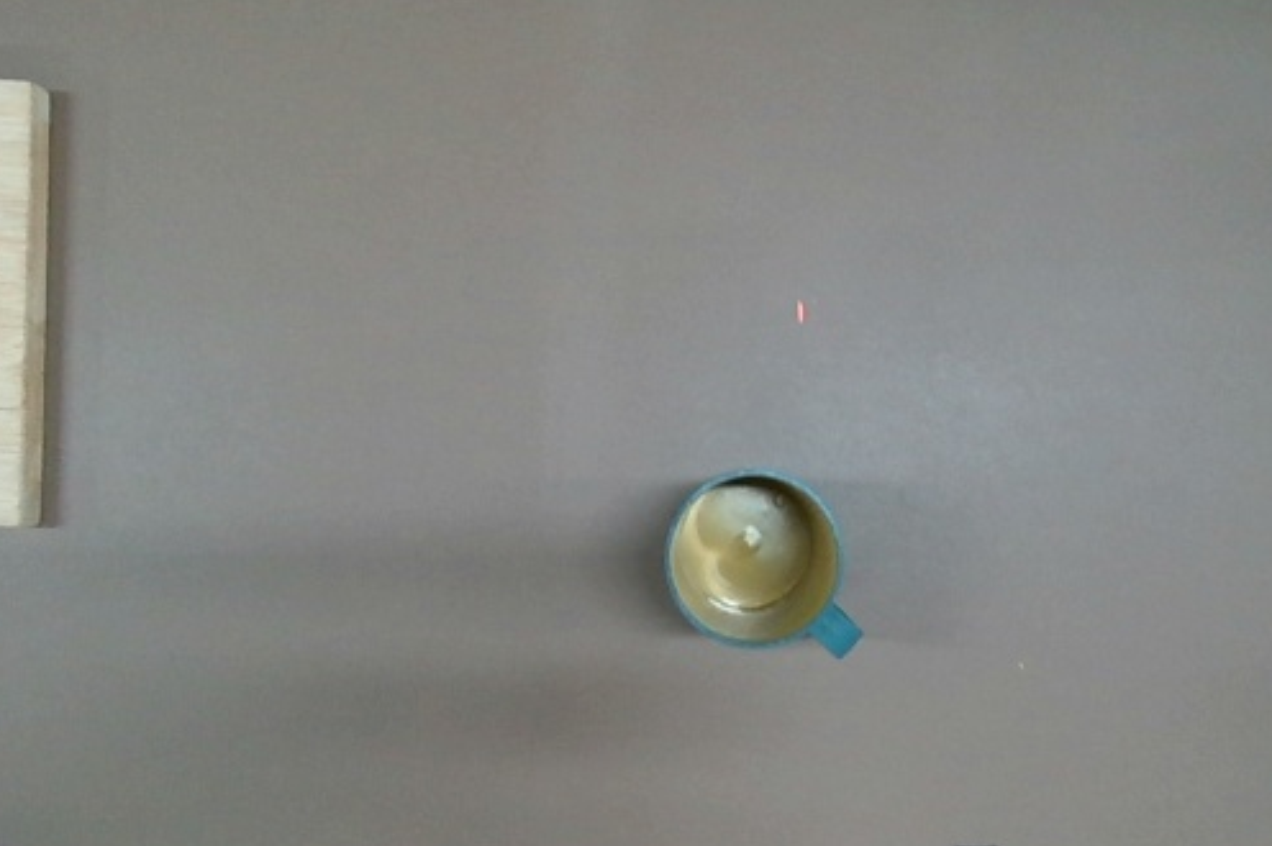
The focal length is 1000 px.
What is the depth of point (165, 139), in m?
0.54
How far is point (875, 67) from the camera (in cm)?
54.0
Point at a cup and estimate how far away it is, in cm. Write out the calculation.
Pixel: (752, 549)
Edge pixels: (665, 549), (841, 568)
Apparent span = sqrt((841 - 665)^2 + (568 - 549)^2) = 177 px
Physical span: about 9.3 cm
Depth = focal length * physical span / apparent span = 1000 * 9.3 / 177 = 52.5 cm
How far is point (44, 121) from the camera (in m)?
0.53
